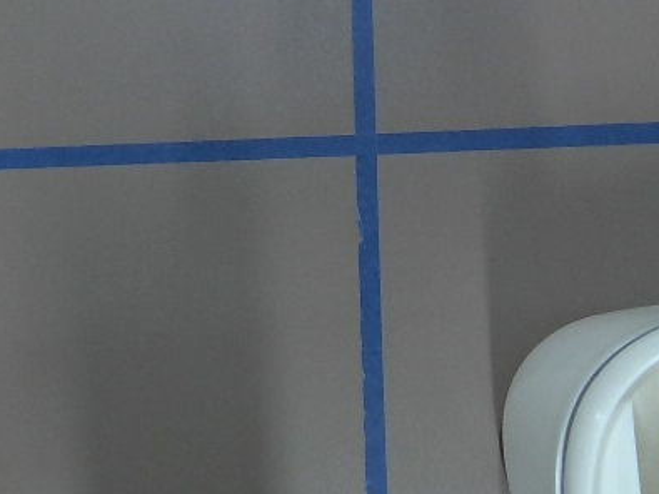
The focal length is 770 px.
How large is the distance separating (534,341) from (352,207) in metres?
0.106

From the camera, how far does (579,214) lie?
1.196 feet

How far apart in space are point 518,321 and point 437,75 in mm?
122

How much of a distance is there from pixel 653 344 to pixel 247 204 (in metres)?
0.202

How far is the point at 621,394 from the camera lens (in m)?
0.225

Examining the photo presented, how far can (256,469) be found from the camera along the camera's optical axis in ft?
1.189

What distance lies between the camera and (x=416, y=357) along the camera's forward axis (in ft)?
1.191

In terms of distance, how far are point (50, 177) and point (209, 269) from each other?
0.090 m

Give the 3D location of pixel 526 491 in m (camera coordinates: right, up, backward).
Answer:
(0.076, -0.094, -0.297)

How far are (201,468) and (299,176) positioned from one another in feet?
0.481

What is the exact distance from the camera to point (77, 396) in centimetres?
36.7

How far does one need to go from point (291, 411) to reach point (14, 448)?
0.442 ft

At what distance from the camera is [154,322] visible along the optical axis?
1.206ft

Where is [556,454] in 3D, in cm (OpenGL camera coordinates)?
(7.0, -6.4, -23.6)

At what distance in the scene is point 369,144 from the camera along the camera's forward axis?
0.369 meters

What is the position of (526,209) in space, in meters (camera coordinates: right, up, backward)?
(0.093, 0.018, -0.365)

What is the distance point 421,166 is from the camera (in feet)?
1.207

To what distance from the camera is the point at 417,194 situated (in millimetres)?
367
